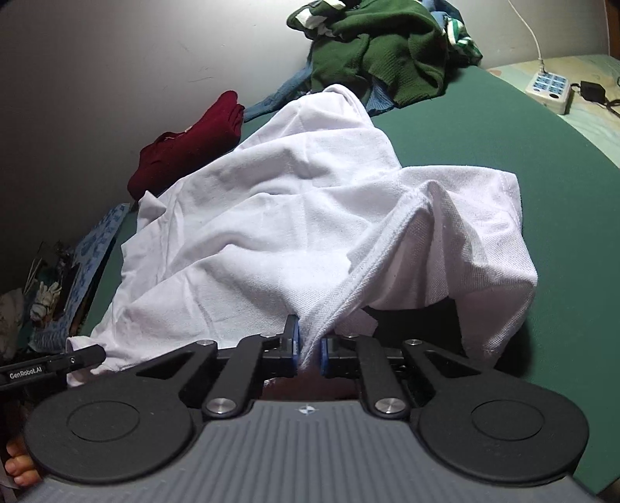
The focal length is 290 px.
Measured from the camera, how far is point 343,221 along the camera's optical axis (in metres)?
0.216

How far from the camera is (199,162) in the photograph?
519 mm

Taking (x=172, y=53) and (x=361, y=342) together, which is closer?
(x=361, y=342)

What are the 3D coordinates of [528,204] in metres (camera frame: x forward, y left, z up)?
(0.192, -0.188, 0.042)

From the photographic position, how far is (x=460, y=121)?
0.949 feet

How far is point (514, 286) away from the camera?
0.102 metres

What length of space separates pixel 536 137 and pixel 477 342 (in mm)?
262

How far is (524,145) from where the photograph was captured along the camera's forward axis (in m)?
0.228

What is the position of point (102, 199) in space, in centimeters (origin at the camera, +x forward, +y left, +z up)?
(76.2, 67.8, 17.8)

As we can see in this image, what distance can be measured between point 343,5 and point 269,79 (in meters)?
0.291

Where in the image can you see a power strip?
(550,87)

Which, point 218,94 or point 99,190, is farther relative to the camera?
point 99,190

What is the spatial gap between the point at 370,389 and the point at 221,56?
28.24 inches

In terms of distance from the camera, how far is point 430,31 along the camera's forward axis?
11.80 inches

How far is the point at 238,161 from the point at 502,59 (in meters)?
0.802

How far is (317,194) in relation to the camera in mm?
264

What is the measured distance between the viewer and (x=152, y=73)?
1.737 feet

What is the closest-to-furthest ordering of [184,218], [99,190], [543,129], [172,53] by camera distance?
[543,129] → [184,218] → [172,53] → [99,190]
